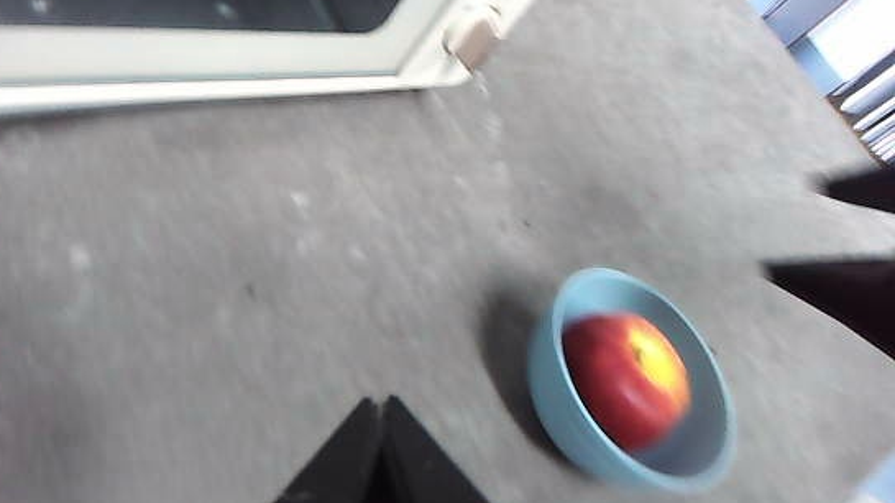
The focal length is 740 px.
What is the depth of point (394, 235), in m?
0.45
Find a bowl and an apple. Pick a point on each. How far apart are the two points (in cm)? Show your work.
Bowl: pixel (692, 457), depth ≈ 40.5 cm
Apple: pixel (626, 369), depth ≈ 40.1 cm
Difference across the image ≈ 6.1 cm
Depth difference = 40.5 - 40.1 = 0.4 cm
Straight-line distance = √(difference across the image² + depth difference²) = √(6.1² + 0.4²) = 6.1 cm
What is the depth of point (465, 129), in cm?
54.1
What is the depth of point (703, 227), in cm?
63.5
